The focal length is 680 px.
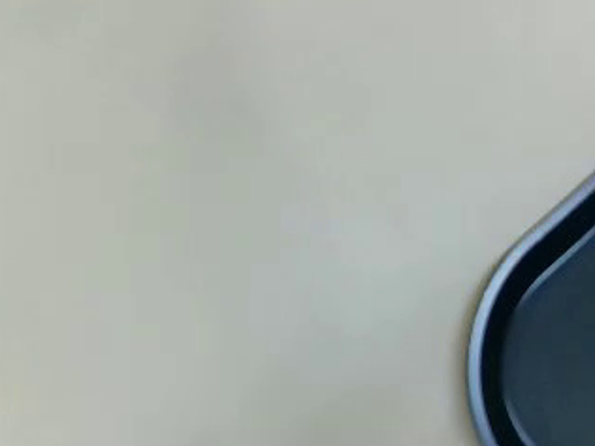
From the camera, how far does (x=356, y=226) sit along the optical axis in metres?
0.251

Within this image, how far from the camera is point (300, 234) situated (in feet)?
0.830

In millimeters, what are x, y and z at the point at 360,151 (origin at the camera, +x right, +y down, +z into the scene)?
(24, -27, 257)

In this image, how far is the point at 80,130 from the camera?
27.3 cm

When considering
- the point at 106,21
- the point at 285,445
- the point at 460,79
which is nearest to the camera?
the point at 285,445

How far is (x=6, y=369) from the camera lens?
254 millimetres

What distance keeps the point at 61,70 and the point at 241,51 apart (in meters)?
0.080

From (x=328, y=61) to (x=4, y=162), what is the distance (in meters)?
0.142

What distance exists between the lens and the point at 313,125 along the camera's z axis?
0.262 metres

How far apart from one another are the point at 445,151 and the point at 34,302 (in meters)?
0.171

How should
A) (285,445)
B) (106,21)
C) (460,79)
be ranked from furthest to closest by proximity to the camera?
(106,21), (460,79), (285,445)

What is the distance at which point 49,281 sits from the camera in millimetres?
261

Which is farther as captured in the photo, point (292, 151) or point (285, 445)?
point (292, 151)

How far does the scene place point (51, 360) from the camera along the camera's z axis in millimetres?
253

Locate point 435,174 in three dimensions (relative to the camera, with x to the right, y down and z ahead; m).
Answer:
(0.052, -0.018, 0.252)

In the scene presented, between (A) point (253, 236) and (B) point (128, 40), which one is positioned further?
(B) point (128, 40)

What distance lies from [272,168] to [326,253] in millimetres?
39

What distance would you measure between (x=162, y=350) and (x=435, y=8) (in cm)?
17.3

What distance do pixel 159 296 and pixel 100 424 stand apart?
54 millimetres

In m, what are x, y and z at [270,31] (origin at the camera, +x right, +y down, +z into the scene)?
(-0.010, -0.078, 0.273)

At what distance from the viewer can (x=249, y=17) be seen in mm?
276

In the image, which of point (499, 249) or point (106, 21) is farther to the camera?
point (106, 21)

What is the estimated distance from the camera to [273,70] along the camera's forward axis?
26.9 centimetres
